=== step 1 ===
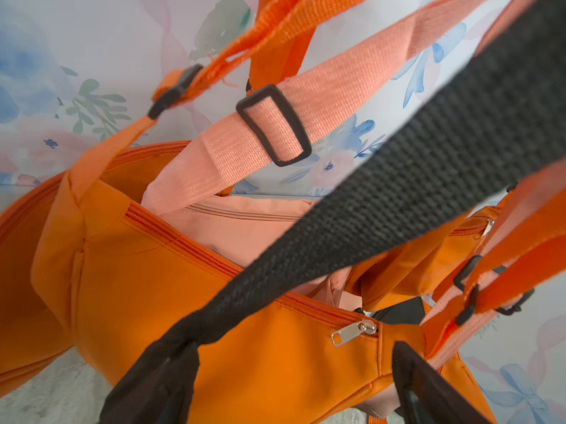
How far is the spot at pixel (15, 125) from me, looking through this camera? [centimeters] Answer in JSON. {"result_cm": 29.7}
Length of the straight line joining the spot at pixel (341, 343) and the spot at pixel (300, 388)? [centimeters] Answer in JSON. {"result_cm": 4.5}
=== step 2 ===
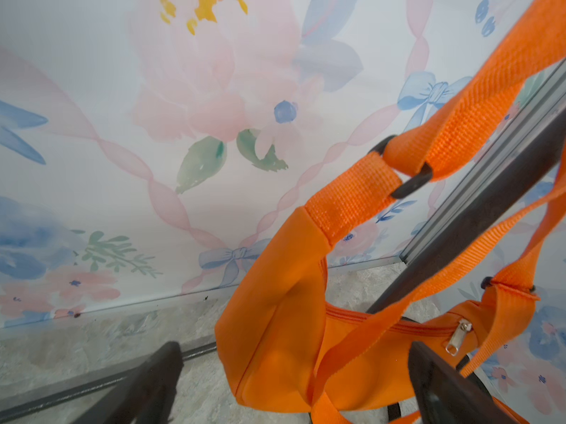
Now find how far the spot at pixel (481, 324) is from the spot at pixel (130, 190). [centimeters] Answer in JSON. {"result_cm": 39.7}
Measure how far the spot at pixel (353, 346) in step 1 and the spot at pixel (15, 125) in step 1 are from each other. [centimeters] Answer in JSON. {"result_cm": 43.0}
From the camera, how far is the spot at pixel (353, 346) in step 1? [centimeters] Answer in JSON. {"result_cm": 18.1}
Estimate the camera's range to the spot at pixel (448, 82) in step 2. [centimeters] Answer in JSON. {"result_cm": 34.3}
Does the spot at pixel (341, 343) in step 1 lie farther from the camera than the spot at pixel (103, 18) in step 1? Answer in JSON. {"result": false}
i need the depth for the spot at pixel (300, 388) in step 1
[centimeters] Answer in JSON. {"result_cm": 18.2}
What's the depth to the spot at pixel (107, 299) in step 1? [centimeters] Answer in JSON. {"result_cm": 18.3}
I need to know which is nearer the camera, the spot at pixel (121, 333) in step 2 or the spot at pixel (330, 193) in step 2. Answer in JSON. {"result": "spot at pixel (330, 193) in step 2"}
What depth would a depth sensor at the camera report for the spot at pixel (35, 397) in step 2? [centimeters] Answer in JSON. {"result_cm": 31.2}
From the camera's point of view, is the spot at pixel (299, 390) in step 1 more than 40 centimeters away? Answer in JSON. {"result": false}
